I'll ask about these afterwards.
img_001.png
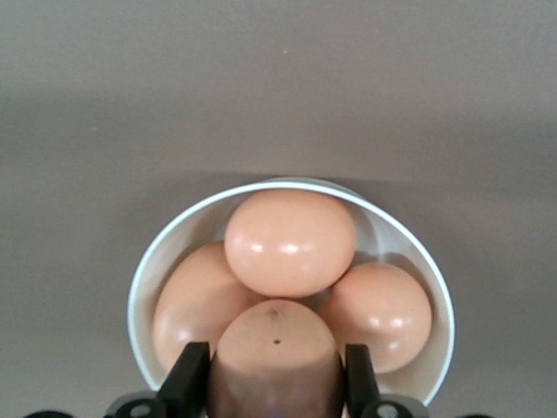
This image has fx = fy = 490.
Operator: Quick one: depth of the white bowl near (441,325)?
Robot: Approximately 17.9 centimetres
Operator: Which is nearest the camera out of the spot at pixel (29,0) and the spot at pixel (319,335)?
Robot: The spot at pixel (319,335)
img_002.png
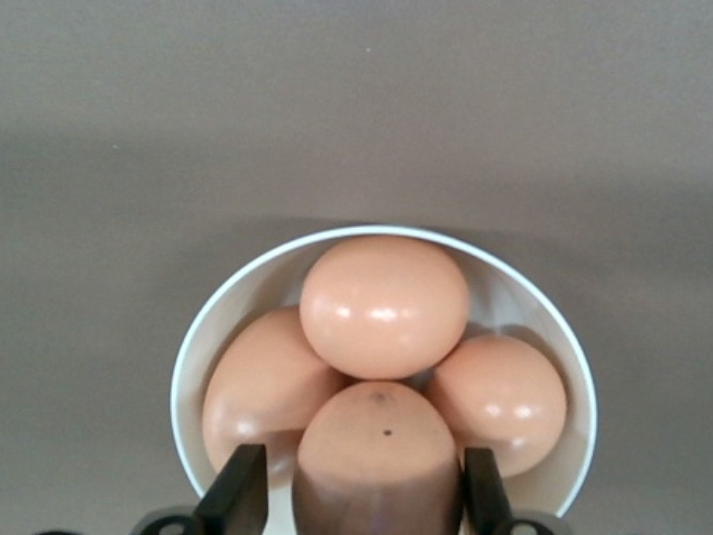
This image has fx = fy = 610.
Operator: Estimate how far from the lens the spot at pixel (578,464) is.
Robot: Approximately 17.1 centimetres
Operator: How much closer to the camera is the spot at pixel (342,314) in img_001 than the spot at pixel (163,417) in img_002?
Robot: 5.7 centimetres
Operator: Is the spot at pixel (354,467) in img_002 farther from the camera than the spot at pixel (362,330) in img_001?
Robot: No
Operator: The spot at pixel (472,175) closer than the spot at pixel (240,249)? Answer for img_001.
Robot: No
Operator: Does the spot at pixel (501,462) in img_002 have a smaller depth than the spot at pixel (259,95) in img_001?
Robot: Yes
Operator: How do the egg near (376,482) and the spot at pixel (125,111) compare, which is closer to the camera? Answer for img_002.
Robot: The egg near (376,482)
